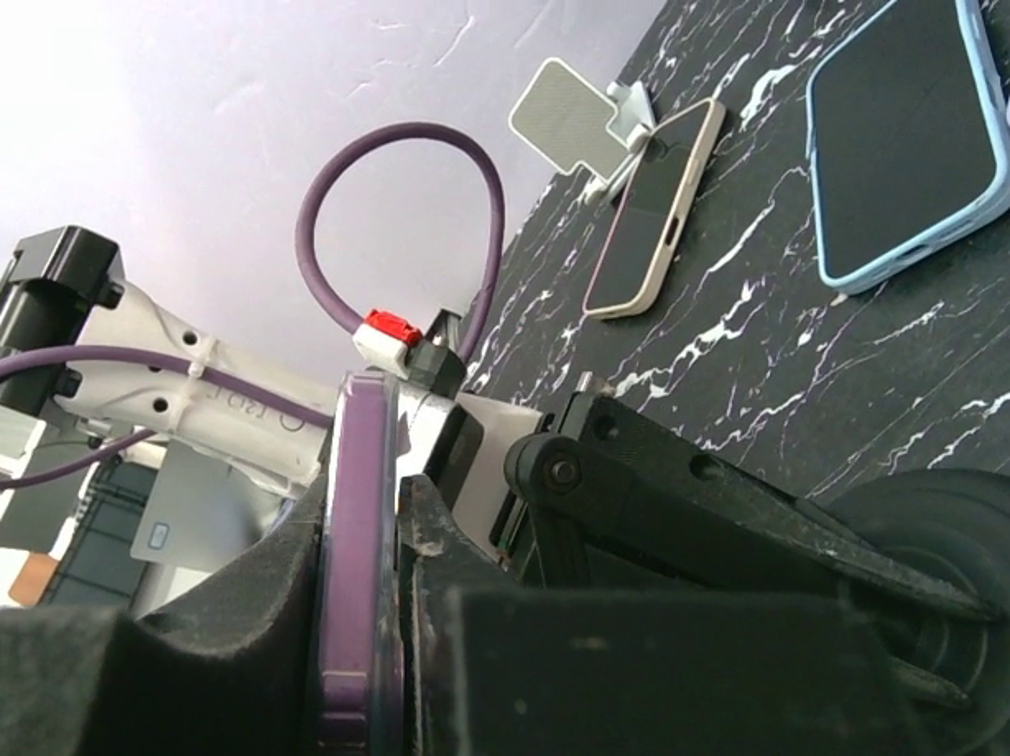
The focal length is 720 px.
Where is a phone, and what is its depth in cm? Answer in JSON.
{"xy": [662, 184], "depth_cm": 47.5}
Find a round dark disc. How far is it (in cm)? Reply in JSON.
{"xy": [976, 526], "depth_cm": 20.7}
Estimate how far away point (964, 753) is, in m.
0.190
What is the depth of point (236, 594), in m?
0.082
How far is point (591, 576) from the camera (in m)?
0.202
